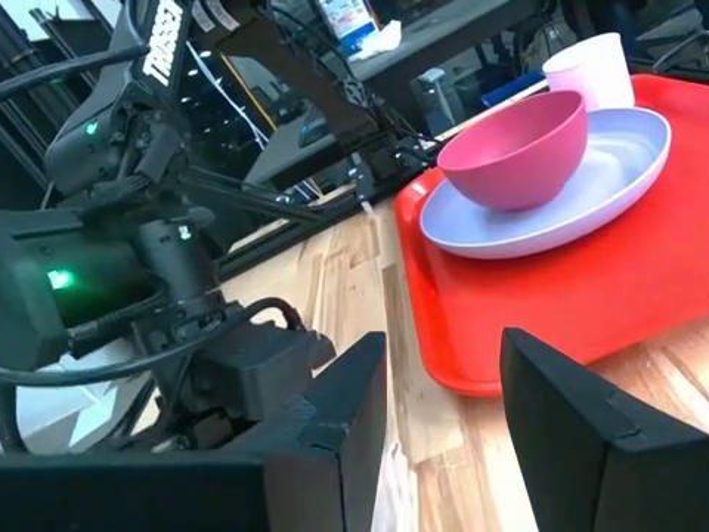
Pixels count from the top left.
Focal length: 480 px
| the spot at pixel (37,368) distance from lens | 22.8 cm |
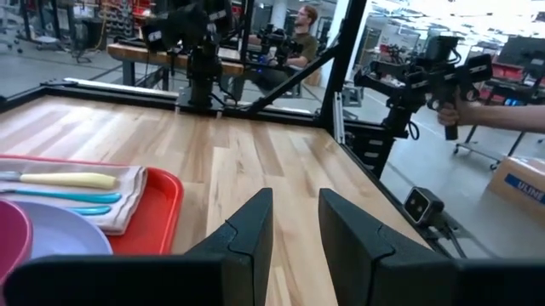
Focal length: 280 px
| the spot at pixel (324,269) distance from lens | 32.2 cm |
